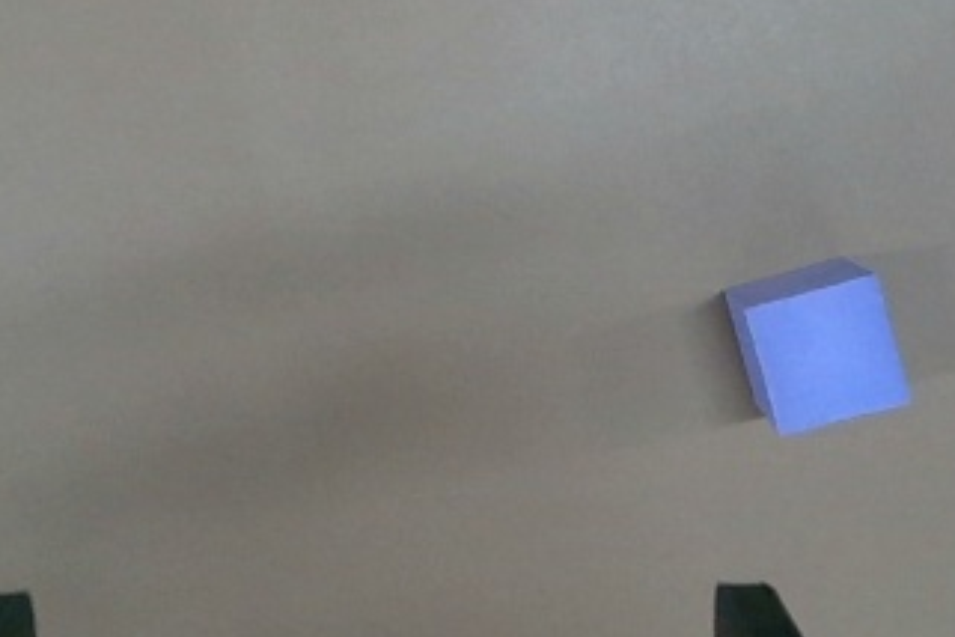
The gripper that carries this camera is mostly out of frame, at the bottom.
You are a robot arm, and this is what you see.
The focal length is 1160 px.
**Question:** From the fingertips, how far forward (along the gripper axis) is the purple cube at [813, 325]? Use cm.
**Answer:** 34 cm.

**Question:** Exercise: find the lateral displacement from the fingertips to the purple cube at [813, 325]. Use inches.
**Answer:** Right by 7 in.

